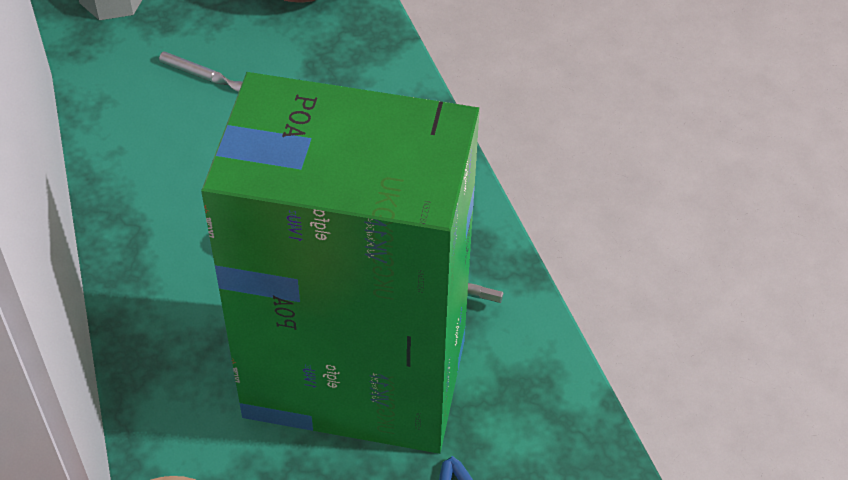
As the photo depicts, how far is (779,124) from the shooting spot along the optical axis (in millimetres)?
1969

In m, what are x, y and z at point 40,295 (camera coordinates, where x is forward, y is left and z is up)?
(0.468, 0.129, -0.019)

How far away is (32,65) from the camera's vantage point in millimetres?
625

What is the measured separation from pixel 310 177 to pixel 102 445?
0.175 m

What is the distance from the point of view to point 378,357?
548mm

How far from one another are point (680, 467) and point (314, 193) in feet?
4.056

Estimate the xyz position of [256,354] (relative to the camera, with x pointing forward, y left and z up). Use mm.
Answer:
(564, 68, -46)

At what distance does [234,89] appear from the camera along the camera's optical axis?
72.5cm

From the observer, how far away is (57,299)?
0.522m

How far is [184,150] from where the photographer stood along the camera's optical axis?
70.3 centimetres

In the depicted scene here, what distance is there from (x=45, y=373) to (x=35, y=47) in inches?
10.42

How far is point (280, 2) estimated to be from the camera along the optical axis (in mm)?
770

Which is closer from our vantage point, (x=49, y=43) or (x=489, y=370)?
(x=489, y=370)

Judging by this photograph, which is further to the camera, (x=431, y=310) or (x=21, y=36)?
(x=21, y=36)

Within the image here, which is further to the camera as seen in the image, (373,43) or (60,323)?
(373,43)

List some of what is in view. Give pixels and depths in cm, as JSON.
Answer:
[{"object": "box", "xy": [344, 256], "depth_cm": 49.8}]

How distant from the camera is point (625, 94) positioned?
2000mm

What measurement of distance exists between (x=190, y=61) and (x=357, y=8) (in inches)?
3.89
